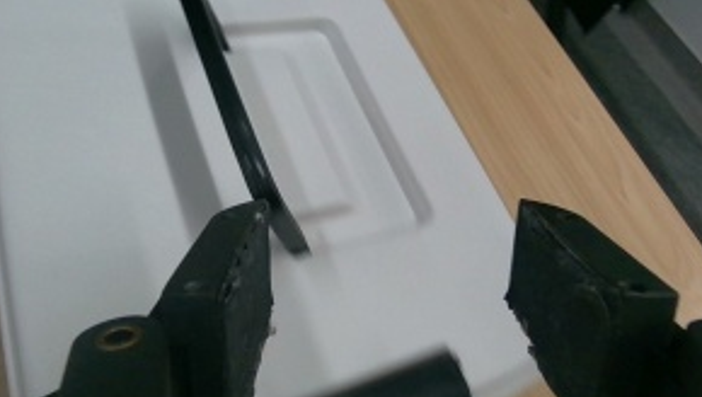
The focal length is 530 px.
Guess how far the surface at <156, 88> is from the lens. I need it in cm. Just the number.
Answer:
20.7
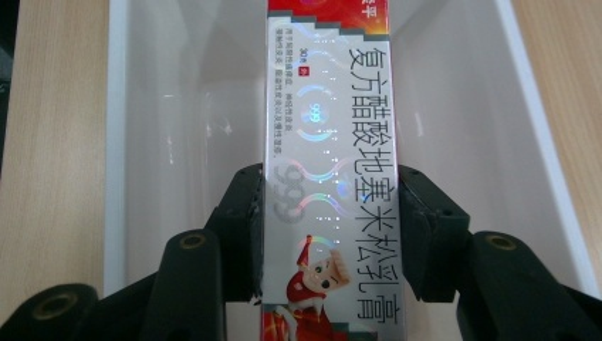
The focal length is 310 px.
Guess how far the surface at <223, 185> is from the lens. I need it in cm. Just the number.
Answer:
23.4
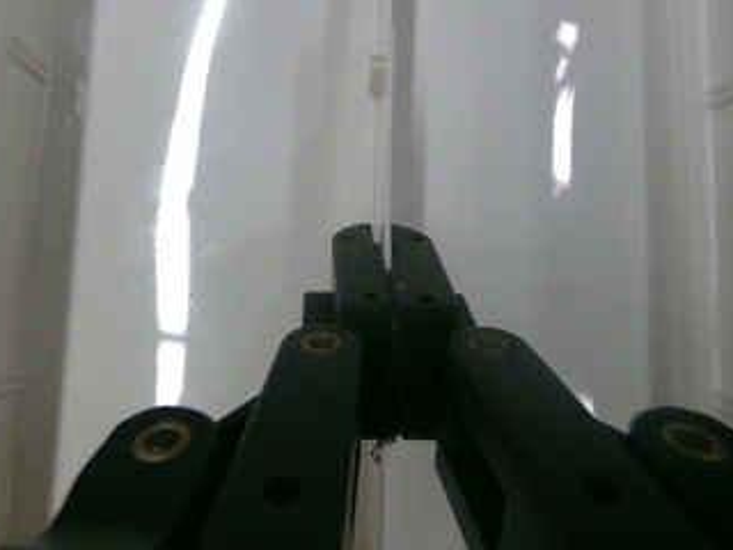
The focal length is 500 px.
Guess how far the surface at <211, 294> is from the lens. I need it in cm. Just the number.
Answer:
18.2
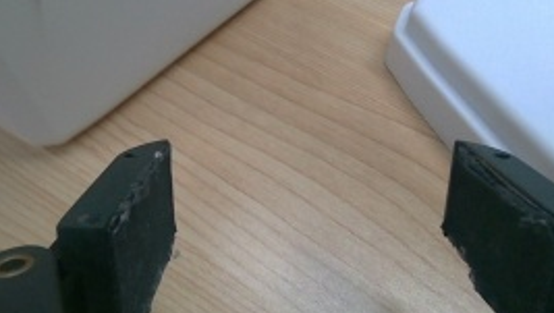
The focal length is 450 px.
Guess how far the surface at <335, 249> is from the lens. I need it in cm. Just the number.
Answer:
14.4
